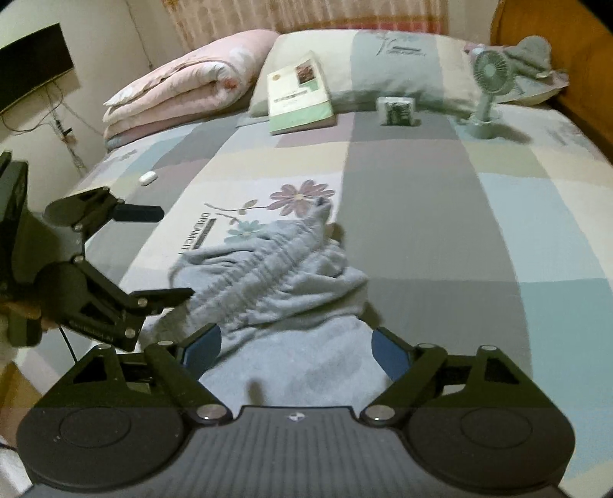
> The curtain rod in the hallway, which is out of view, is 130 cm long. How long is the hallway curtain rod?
The hallway curtain rod is 130 cm long.
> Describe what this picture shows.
A robot's black gripper is over a bed with a rumpled grey-blue garment on it, while another gripper reaches in from the left and a book, a small fan, pillows and folded bedding sit further back.
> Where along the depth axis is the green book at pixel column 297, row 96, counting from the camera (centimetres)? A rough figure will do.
Approximately 65 cm
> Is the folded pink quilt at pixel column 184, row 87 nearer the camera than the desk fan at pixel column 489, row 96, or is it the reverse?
The desk fan
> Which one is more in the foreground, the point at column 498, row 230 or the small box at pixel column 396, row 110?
The point at column 498, row 230
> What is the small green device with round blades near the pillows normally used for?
It is a fan, normally used to blow air and keep people cool.
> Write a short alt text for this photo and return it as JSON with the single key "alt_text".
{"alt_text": "Black robot grippers near a crumpled grey-blue garment on a bed with striped bedding"}
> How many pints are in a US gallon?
8 pints
